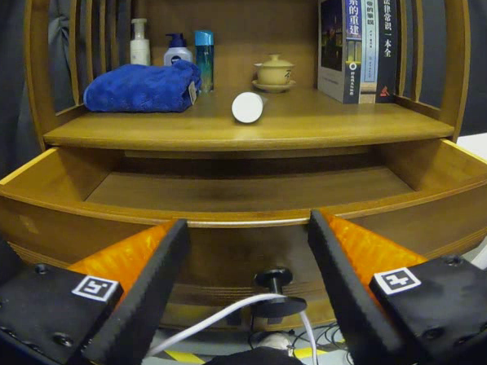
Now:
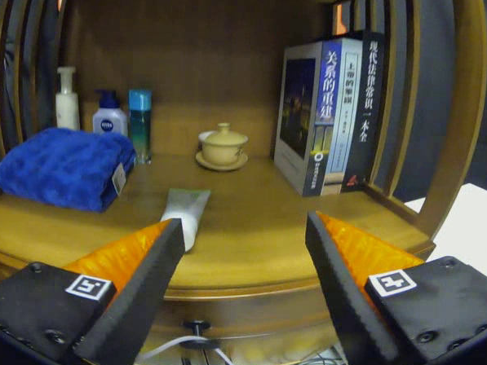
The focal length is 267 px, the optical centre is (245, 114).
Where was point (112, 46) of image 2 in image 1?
[175, 1]
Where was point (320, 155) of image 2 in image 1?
[353, 64]
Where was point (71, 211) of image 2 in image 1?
[154, 113]
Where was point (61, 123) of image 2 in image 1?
[136, 61]
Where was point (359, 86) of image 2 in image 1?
[378, 12]
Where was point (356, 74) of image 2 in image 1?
[374, 3]
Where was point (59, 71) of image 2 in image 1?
[133, 21]
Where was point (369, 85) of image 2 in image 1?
[386, 12]
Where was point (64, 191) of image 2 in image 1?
[152, 93]
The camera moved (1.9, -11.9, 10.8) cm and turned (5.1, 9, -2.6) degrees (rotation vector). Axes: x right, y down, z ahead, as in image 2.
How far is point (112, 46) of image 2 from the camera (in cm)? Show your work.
Same point in image 1: (175, 1)
Lens distortion: too large to triangulate
Depth ≈ 47.8 cm
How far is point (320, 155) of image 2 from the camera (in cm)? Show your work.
Same point in image 1: (353, 64)
Lens distortion: too large to triangulate
Depth ≈ 37.3 cm
